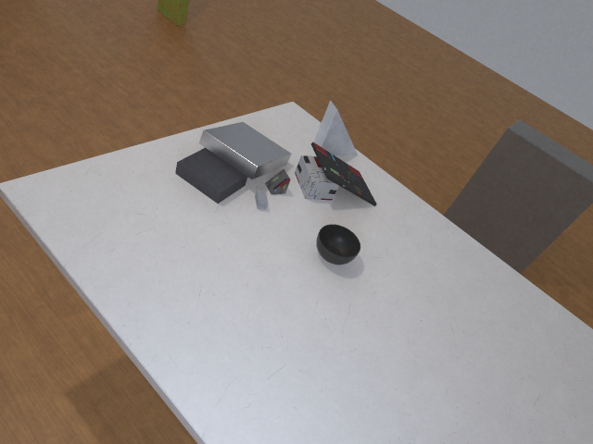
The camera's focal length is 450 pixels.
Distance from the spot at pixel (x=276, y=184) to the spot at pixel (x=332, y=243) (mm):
215
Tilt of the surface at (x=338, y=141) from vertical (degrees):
0
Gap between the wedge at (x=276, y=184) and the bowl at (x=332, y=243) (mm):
167
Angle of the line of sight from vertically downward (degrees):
49
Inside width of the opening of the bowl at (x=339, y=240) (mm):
97
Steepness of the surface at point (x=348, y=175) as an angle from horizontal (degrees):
26
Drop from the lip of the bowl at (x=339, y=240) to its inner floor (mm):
49
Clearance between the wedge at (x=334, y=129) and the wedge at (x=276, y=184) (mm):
209
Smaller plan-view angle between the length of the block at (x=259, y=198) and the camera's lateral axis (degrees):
78
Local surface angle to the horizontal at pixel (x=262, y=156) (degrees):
12
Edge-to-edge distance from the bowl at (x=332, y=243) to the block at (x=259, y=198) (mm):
146
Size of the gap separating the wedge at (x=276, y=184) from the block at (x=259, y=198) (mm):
27
